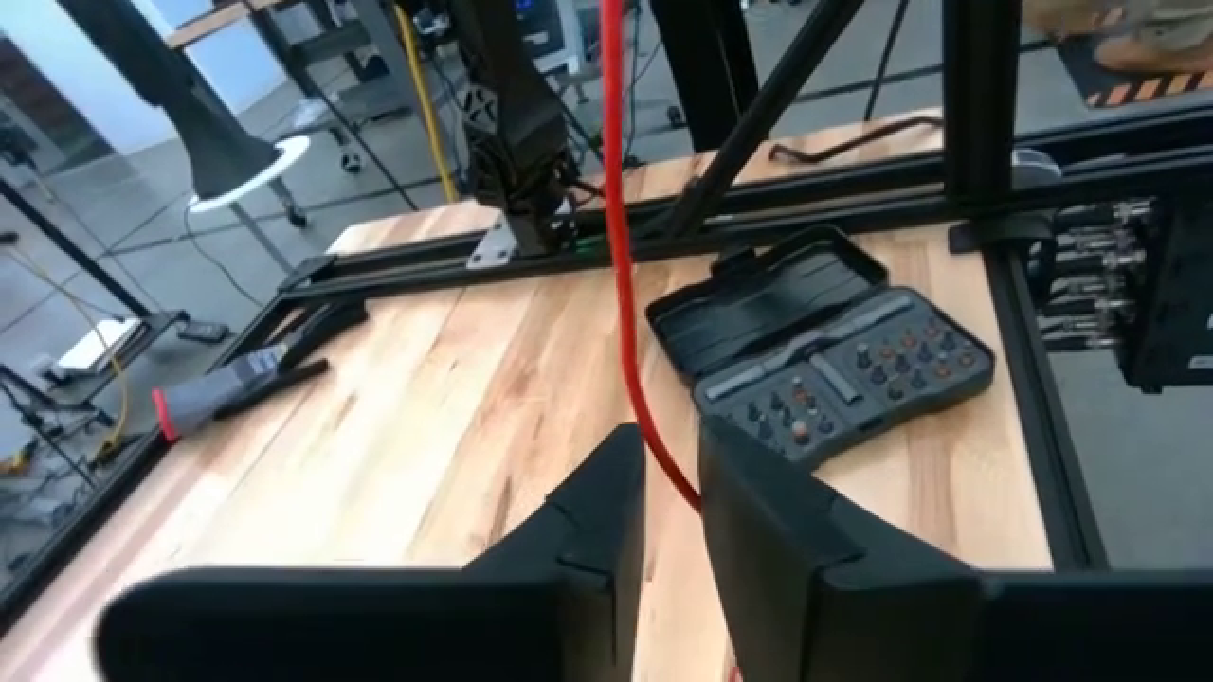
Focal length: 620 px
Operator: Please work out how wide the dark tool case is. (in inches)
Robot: roughly 6.2 inches
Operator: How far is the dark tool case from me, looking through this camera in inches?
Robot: roughly 15.0 inches
